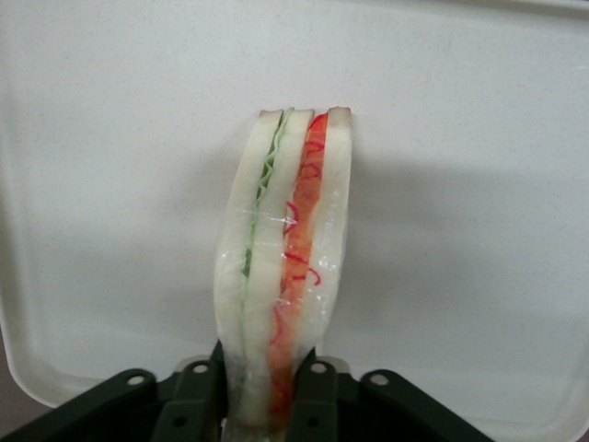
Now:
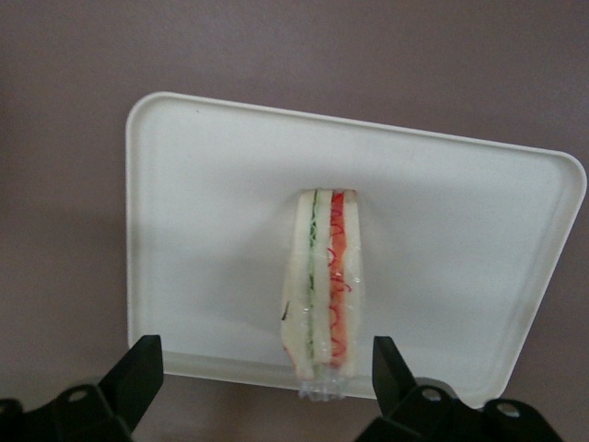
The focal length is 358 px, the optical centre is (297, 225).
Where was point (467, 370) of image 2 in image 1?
[530, 399]
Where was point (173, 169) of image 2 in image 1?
[45, 83]
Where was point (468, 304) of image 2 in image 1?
[536, 299]
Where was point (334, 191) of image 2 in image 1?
[314, 111]
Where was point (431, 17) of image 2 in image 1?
out of view
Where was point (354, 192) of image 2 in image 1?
[348, 113]
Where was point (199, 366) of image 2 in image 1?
hidden
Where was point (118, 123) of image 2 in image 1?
out of view
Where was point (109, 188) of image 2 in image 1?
out of view
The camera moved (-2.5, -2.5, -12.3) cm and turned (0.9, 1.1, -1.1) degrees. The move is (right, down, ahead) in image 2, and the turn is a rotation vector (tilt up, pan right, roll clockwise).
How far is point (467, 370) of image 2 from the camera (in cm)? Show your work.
Match in image 1: (530, 399)
Lens distortion: small
Corrected for the turn = (530, 399) rotated by (-0.9, -1.1, 1.1) degrees = (519, 408)
Disparity in x = 519 - 467 = 52 px
Pixels from centre = 519 - 297 = 222 px
Depth = (focal length * move right - pixels from centre * move ahead) / disparity = (358 * (-2.5) - 222 * (-12.3)) / 52 = (-895 - (-2730.6)) / 52 = 1835.6 / 52 = 35.3 cm
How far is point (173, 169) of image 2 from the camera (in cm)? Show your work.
Match in image 1: (45, 83)
Lens distortion: small
Corrected for the turn = (45, 83) rotated by (-0.9, -1.1, 1.1) degrees = (39, 83)
Disparity in x = 39 - 173 = -134 px
Pixels from centre = 39 - 297 = -258 px
Depth = (focal length * move right - pixels from centre * move ahead) / disparity = (358 * (-2.5) - (-258) * (-12.3)) / (-134) = (-895 - 3173.4) / (-134) = -4068.4 / (-134) = 30.4 cm
